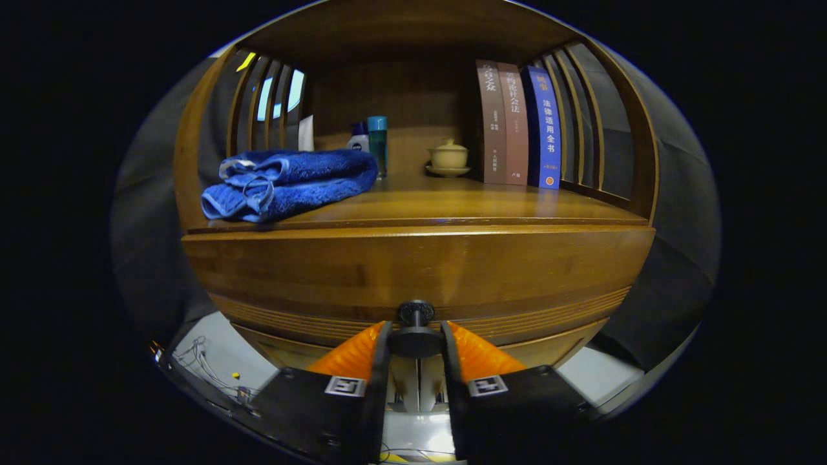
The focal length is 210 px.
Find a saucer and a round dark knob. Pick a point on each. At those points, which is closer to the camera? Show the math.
Saucer: at (448, 172), depth ≈ 34.8 cm
Round dark knob: at (416, 329), depth ≈ 10.9 cm
Compare the depths: 10.9 < 34.8
Closer to the camera: round dark knob
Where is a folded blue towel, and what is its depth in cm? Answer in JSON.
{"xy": [288, 183], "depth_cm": 14.9}
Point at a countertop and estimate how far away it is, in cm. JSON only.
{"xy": [466, 203], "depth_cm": 16.3}
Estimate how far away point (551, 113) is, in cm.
21.5
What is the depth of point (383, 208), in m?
0.156
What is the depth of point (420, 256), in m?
0.124
